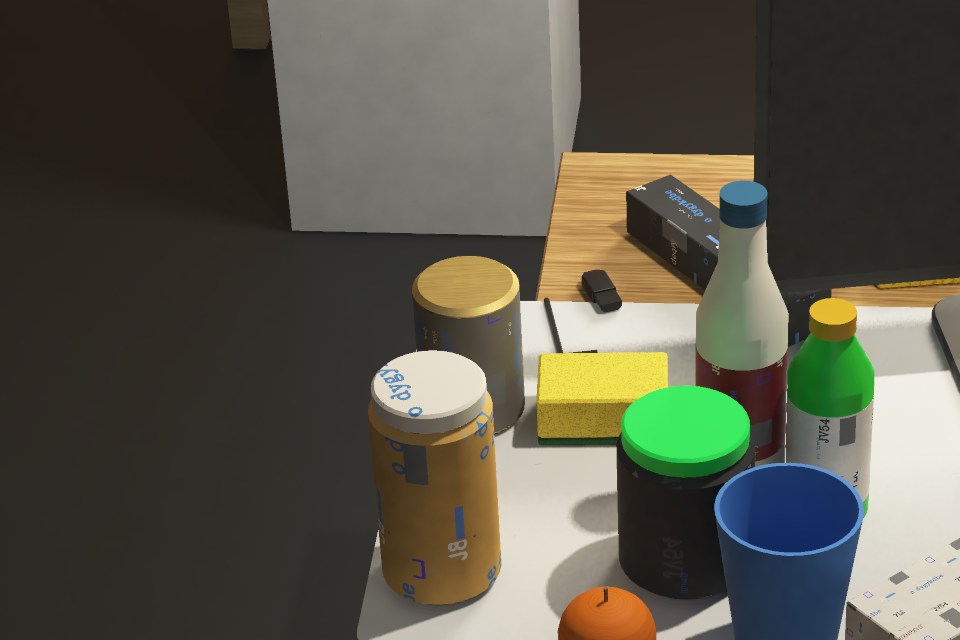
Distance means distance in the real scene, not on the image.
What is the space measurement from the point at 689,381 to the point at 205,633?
958 millimetres

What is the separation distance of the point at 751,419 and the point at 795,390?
0.139ft

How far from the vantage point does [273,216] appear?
3.306 meters

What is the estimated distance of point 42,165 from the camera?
3.443 metres

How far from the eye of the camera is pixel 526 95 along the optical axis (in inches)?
122.64

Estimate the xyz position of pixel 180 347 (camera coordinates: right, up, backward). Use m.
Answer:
(-0.361, -0.033, -3.069)

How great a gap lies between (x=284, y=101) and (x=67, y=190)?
0.393 m

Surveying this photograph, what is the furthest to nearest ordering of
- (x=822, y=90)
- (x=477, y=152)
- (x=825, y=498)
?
(x=477, y=152) > (x=822, y=90) > (x=825, y=498)

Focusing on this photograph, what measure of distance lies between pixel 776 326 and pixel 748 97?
6.243ft

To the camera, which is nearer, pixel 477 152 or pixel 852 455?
pixel 852 455

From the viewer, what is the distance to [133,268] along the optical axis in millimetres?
3220

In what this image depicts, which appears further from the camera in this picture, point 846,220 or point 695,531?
point 846,220

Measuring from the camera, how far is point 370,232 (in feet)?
10.686

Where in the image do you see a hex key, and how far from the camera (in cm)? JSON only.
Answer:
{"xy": [555, 330], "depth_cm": 188.5}

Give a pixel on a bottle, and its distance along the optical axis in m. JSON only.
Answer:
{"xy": [832, 398], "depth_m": 1.623}

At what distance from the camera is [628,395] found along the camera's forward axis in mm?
1753

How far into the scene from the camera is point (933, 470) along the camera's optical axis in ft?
5.681

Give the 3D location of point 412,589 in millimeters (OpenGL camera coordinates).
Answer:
(-43, -173, -1631)

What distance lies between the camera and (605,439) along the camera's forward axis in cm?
176.9
